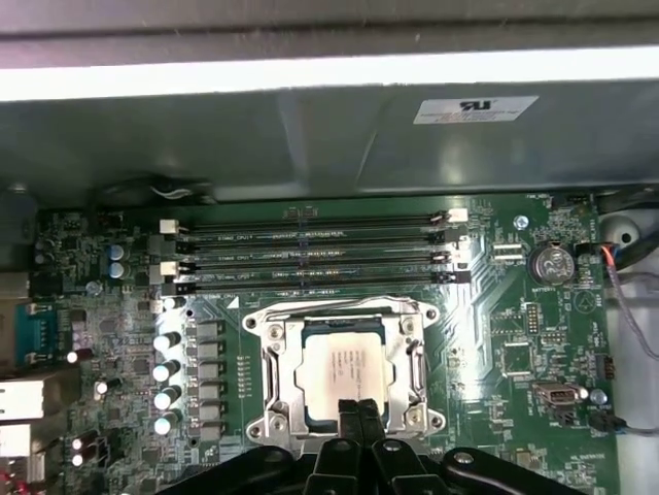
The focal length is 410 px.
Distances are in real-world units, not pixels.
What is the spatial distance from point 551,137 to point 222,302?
164 mm

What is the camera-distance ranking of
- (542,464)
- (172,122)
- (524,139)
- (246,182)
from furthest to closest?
(542,464)
(246,182)
(524,139)
(172,122)

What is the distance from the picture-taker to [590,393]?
21.5 cm

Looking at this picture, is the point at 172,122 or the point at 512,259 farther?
the point at 512,259

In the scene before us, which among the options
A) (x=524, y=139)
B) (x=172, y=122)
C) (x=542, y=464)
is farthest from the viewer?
(x=542, y=464)

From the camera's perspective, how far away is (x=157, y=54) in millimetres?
69

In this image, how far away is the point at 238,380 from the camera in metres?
0.210

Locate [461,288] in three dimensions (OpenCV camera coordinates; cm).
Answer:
(7.1, 1.9, 21.7)

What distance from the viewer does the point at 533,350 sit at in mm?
216

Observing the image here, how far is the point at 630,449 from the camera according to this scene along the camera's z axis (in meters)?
0.226

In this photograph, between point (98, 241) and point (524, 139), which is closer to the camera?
point (524, 139)

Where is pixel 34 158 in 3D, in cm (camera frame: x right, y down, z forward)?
(-10.1, -3.3, 13.9)

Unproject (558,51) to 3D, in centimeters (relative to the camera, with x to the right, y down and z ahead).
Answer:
(4.0, -3.5, 7.0)

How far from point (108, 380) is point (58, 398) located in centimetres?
2.2

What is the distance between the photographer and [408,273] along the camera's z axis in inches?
8.43

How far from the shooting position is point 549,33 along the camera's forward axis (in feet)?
0.230

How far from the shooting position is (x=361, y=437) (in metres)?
0.123

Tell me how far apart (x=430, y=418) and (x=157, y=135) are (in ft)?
0.598

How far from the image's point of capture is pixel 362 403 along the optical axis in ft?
0.494

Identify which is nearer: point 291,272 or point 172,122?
point 172,122

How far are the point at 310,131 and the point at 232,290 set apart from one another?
0.368 ft

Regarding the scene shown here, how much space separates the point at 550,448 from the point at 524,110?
7.24 inches

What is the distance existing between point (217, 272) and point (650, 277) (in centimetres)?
24.7
